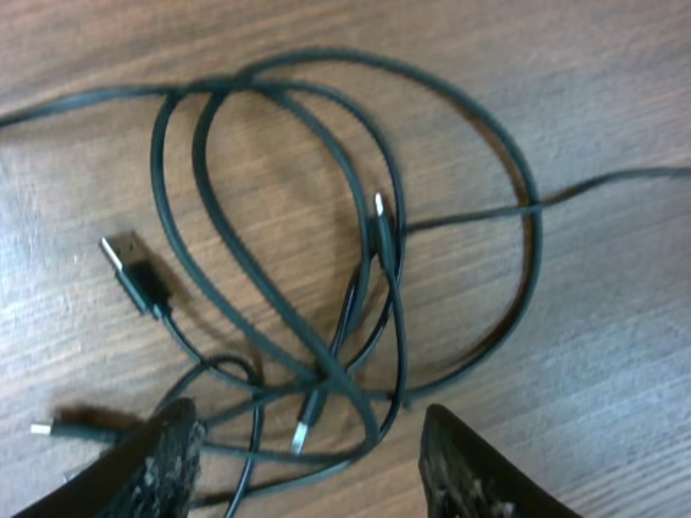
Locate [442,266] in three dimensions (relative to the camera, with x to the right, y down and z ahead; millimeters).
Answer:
(40, 3, 200)

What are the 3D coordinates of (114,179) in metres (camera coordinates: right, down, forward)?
(-0.085, -0.029, 0.165)

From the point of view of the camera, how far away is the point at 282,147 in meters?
0.179

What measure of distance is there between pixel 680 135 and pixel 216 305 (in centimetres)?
22.1

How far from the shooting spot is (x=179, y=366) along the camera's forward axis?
177 mm

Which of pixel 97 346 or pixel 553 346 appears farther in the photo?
pixel 553 346

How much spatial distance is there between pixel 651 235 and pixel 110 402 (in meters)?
0.246

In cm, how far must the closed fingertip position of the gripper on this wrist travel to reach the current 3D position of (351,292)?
9.7

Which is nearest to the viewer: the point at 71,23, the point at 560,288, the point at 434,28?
the point at 71,23

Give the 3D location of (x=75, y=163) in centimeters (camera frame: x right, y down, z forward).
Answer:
(-9.7, -3.5, 16.2)

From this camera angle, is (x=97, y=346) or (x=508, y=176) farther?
(x=508, y=176)

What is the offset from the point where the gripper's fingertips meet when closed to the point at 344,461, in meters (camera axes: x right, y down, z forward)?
(0.007, 0.051, 0.102)

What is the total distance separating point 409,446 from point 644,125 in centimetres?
17.8

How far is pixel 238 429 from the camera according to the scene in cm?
18.5

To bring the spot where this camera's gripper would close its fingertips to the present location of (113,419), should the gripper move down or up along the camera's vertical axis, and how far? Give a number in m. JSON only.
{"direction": "down", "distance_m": 0.028}

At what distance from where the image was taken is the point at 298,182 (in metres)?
0.182

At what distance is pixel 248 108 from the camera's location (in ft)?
0.574

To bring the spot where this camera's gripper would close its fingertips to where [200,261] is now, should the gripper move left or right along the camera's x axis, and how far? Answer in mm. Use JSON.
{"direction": "left", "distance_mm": 48}

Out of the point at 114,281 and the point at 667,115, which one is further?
the point at 667,115

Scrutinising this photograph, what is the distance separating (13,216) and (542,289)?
215mm

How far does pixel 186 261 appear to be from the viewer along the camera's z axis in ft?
0.563

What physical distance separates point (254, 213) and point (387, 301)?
6.5cm

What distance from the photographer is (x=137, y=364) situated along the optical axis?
173 millimetres

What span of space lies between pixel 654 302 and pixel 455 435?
19.7 centimetres

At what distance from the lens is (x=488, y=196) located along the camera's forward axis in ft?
0.664

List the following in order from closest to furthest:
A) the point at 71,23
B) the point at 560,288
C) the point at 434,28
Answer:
the point at 71,23, the point at 434,28, the point at 560,288

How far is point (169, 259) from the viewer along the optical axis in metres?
0.173
